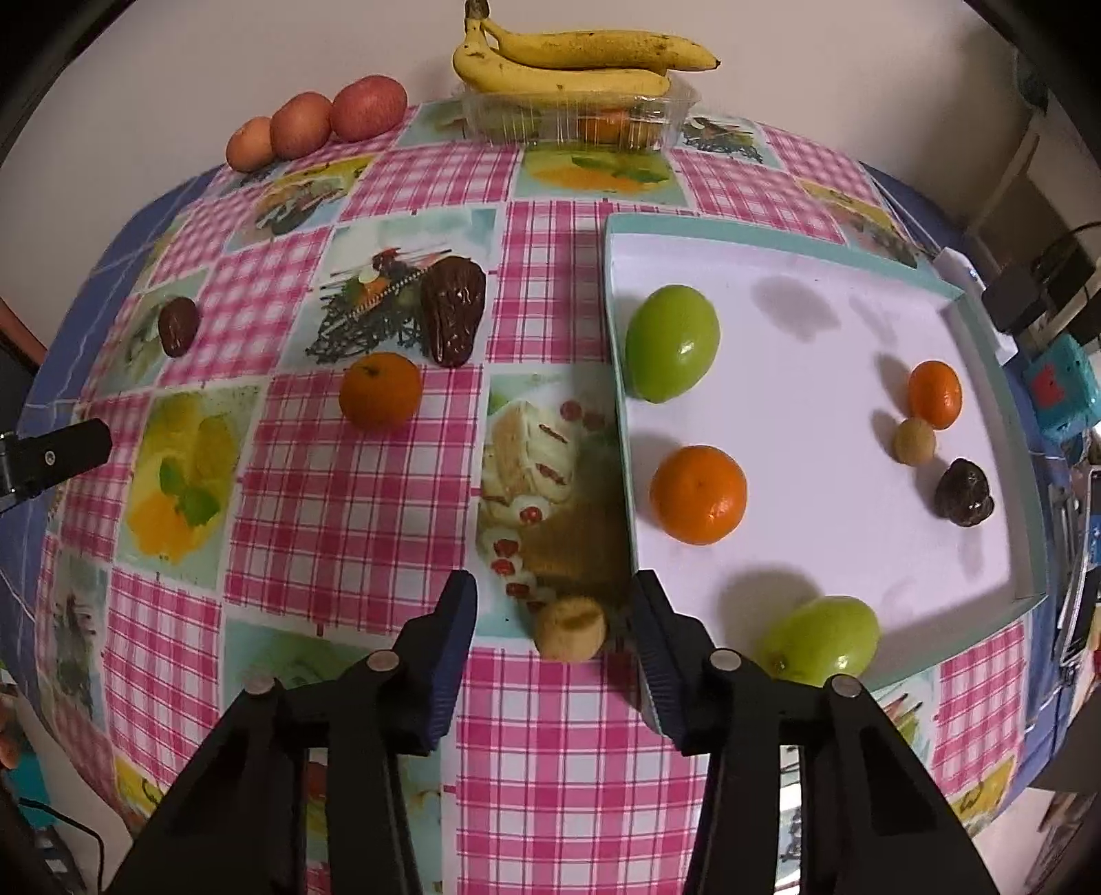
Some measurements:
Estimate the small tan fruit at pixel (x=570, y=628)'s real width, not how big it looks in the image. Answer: 0.025 m.
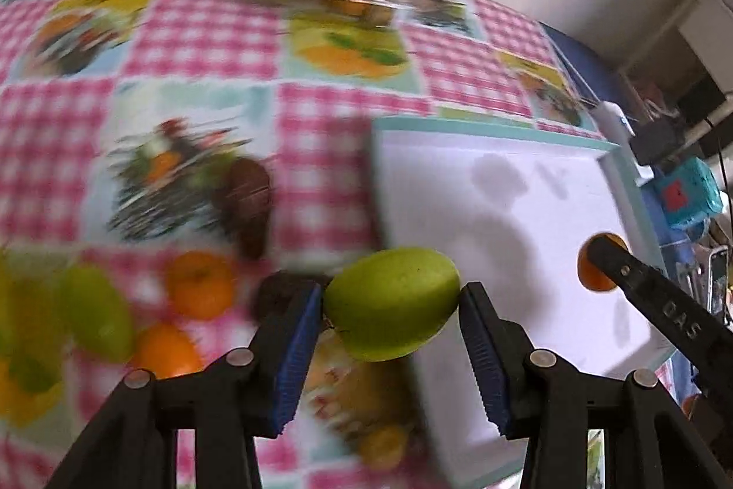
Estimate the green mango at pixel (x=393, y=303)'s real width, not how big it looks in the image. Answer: 0.046 m.
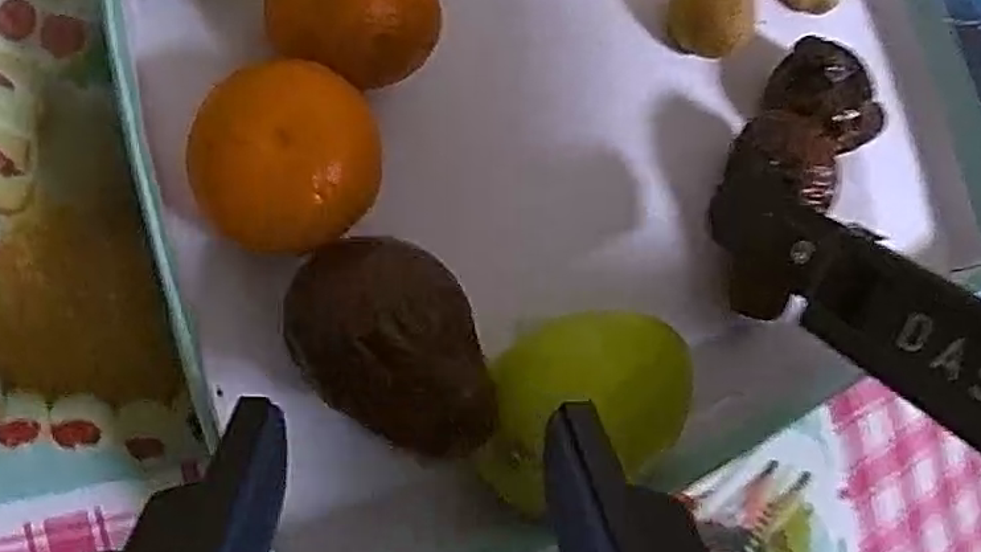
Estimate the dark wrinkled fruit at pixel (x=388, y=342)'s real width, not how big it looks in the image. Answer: 0.032 m.
